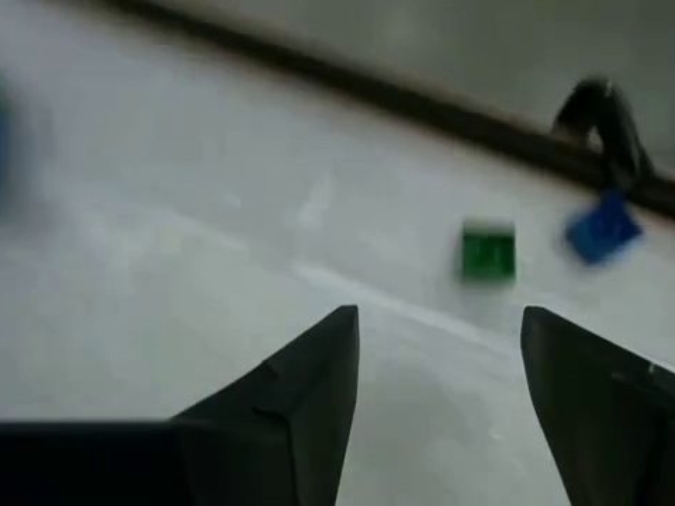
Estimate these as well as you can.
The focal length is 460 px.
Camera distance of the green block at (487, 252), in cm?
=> 27.7cm.
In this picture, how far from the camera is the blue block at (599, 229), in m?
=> 0.271m.
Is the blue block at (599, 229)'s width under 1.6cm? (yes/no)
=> No.
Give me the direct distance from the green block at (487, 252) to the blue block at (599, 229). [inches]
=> 2.7in.
